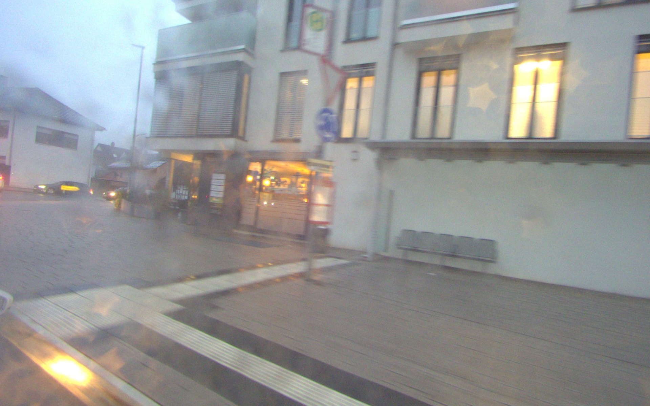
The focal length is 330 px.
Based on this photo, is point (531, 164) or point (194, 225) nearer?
point (531, 164)

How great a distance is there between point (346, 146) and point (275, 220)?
3.65 m

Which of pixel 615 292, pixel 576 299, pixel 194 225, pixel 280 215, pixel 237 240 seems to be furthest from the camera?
pixel 194 225

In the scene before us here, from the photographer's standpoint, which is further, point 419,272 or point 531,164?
point 531,164

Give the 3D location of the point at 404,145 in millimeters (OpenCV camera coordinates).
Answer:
(1882, -1541, 8043)

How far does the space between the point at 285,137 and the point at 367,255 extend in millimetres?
5007

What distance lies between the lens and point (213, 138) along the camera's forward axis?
1254 centimetres

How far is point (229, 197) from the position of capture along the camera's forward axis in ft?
42.5

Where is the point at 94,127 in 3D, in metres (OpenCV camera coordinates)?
(-26.74, -9.42, 38.59)

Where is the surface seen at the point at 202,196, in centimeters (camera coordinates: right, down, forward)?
(-504, -60, 1355)

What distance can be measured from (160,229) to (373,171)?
288 inches

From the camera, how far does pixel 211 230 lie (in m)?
13.1

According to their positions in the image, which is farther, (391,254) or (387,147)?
(391,254)

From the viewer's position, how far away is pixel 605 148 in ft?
21.0

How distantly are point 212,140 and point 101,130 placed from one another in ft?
115

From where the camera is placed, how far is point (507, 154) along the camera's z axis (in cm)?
744

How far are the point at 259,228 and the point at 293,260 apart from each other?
200 inches

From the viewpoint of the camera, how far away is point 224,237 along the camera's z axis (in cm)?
1068

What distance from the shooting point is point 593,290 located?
7.87 metres

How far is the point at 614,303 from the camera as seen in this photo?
658 cm

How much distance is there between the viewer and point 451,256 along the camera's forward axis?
354 inches

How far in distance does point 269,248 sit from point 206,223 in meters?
5.34

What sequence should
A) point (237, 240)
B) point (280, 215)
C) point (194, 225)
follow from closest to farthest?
point (237, 240), point (280, 215), point (194, 225)
